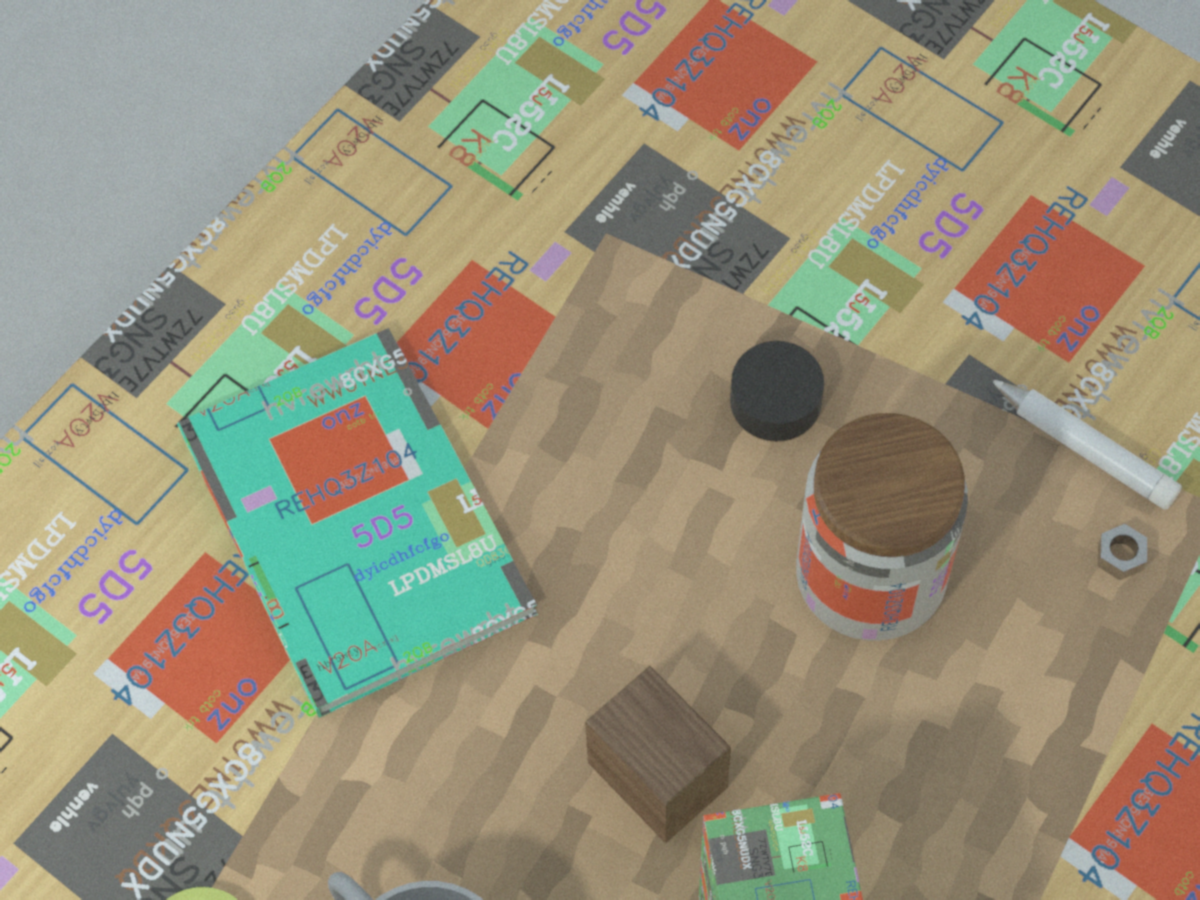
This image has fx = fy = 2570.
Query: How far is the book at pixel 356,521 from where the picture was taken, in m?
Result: 1.47 m
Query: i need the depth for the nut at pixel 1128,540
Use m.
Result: 1.47 m
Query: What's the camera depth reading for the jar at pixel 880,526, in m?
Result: 1.34 m
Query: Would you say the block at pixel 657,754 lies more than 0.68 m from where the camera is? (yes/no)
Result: yes
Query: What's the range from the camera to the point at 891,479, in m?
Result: 1.35 m
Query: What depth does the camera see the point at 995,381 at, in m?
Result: 1.51 m
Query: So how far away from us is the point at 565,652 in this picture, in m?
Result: 1.45 m
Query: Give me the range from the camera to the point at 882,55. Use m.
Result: 1.62 m
